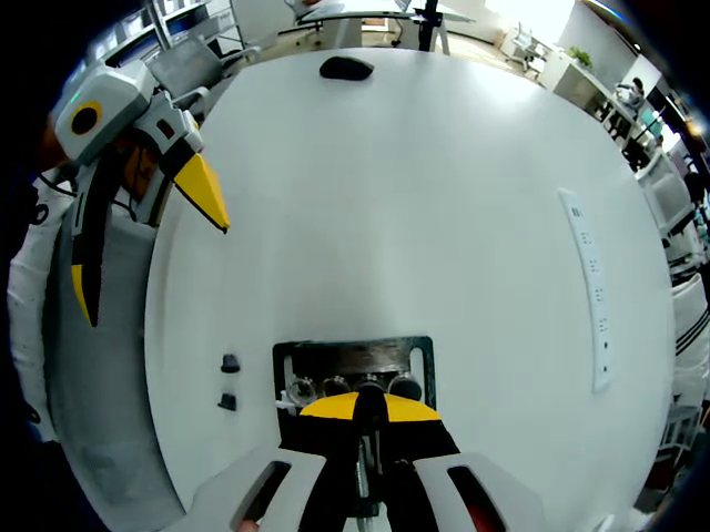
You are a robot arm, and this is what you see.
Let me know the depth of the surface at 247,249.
The distance from the camera to the surface at 247,249 is 21.6 cm.

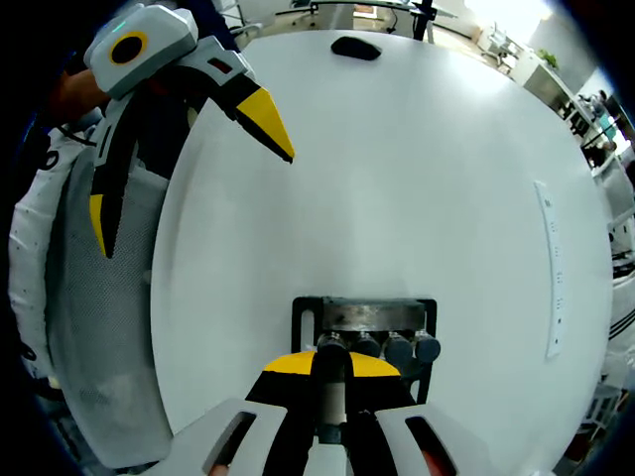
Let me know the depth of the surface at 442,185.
The distance from the camera to the surface at 442,185 is 21.0 cm.

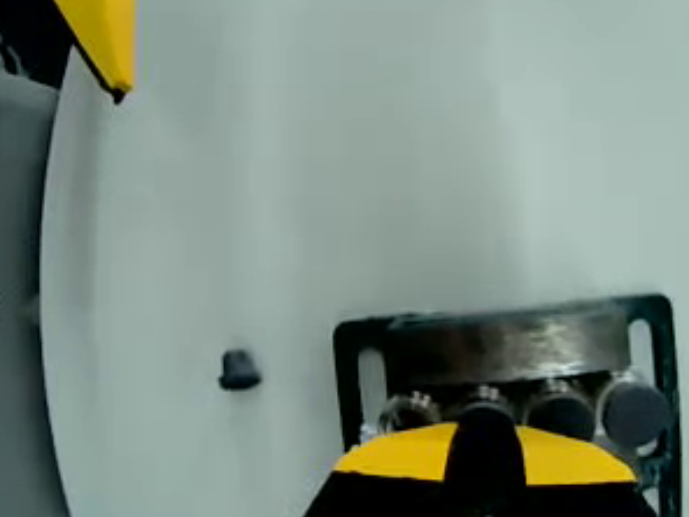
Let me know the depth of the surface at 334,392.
The distance from the camera to the surface at 334,392 is 20.8 cm.

